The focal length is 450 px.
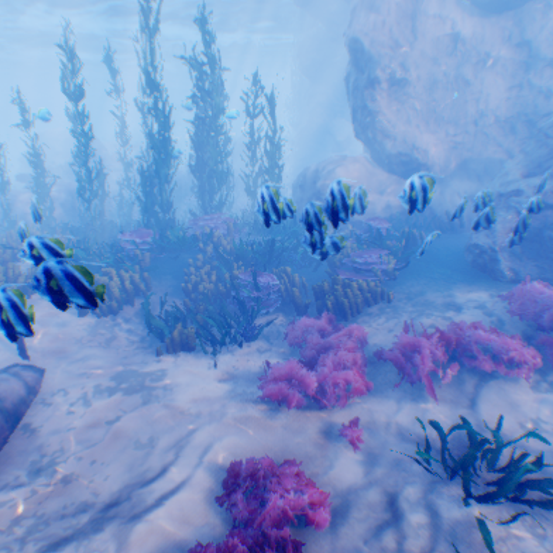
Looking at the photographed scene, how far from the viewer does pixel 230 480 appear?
5.43 meters

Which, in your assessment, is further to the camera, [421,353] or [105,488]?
[421,353]

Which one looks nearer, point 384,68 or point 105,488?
point 105,488

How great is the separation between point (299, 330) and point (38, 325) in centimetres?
578

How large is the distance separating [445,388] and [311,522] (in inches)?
132

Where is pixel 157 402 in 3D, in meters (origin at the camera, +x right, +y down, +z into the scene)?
(-1.94, 2.04, 7.18)

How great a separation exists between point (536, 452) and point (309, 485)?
3.05 metres

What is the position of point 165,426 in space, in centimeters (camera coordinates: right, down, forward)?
(-165, 223, 660)

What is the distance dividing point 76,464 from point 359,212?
230 inches

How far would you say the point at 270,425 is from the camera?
6.61 m

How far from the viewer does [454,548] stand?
14.2 feet

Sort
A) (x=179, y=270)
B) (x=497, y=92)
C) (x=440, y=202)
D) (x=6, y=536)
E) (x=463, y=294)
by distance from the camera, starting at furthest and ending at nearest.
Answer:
(x=497, y=92) > (x=440, y=202) > (x=179, y=270) > (x=463, y=294) > (x=6, y=536)

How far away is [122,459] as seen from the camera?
19.4ft

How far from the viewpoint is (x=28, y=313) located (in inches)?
173

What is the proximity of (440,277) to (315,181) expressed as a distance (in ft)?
24.5

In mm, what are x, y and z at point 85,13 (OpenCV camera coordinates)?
(-13188, -18061, 30493)

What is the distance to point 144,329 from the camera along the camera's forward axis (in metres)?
10.2

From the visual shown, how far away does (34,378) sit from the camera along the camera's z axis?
7.57 metres

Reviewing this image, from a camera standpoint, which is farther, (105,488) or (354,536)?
(105,488)

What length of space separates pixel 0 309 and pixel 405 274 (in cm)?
906

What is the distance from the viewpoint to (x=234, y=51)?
44.6 metres

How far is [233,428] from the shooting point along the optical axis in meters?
6.55

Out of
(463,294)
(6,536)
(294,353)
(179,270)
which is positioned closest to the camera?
(6,536)
